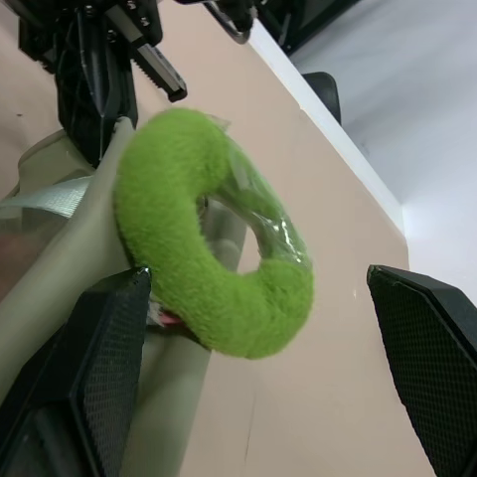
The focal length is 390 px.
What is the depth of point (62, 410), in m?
0.057
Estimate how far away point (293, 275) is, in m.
0.123
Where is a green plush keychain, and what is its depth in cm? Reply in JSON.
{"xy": [180, 159], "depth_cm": 11.3}
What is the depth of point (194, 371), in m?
0.121
